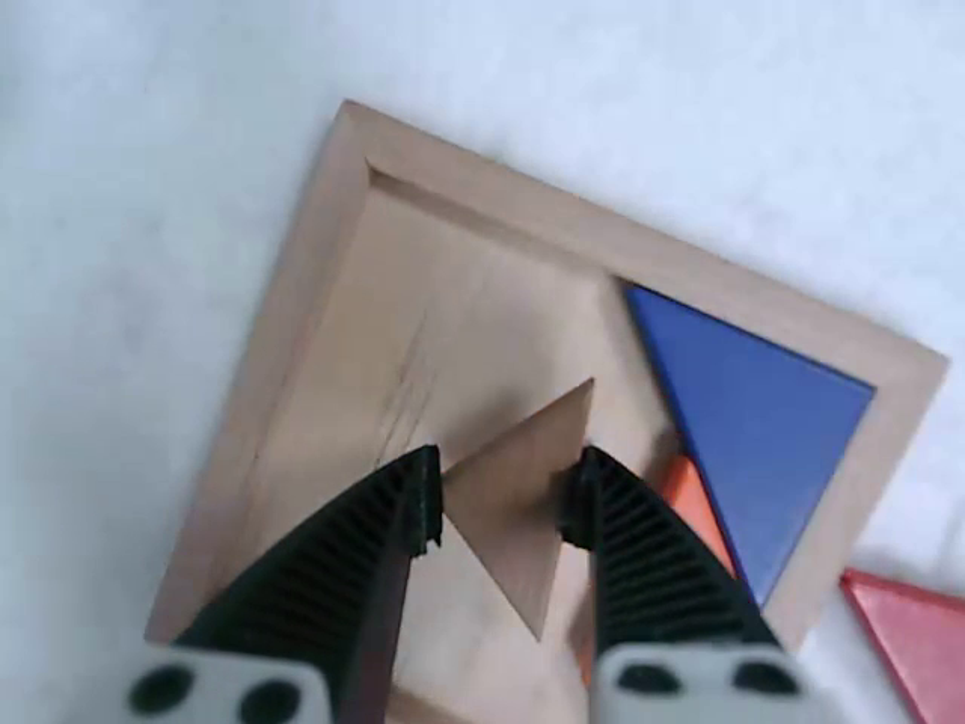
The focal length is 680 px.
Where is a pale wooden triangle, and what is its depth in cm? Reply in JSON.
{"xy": [528, 566], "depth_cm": 11.8}
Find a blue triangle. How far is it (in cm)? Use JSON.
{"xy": [745, 430], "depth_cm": 12.9}
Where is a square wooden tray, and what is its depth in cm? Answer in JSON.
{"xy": [285, 323], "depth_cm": 13.9}
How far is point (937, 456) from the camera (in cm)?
13.7
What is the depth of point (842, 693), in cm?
14.5
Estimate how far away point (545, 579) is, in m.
0.118
